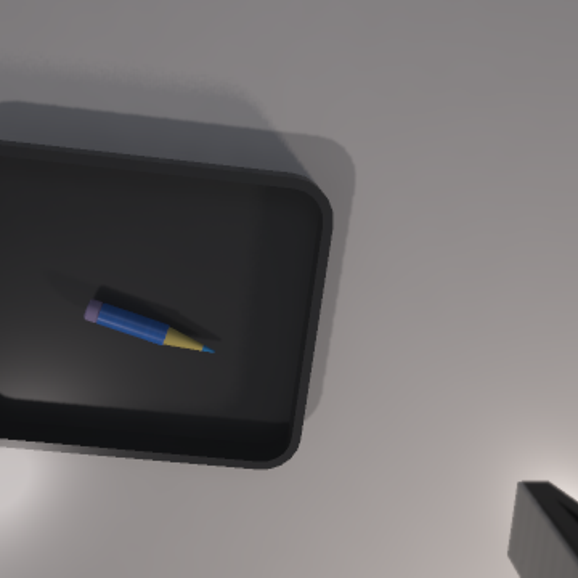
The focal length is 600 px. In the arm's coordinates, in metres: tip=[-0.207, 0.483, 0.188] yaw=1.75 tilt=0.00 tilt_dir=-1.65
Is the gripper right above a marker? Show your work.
Marker: at (138, 326)
Where the gripper would land: (249, 216)
Error right in the image ≈ -0.071 m
Error up in the image ≈ -0.067 m
Image right, in the arm's axes = (cos(yaw), sin(yaw)) = (cos(1.75), sin(1.75)) = (-0.178, 0.984)
Image up, in the arm's axes = (-sin(yaw), cos(yaw)) = (-0.984, -0.178)
Move = error right × image right + error up × image up = -0.071 × (-0.178, 0.984) + (-0.067) × (-0.984, -0.178) = (0.079, -0.058) m
Target = tip + move = (-0.207, 0.483) + (0.079, -0.058) = (-0.128, 0.425) m
Length of the move = √(0.079² + (-0.058)²) = 0.098 m
Lined up (within 0.02 m)? 0.098 ≥ 0.02, so no
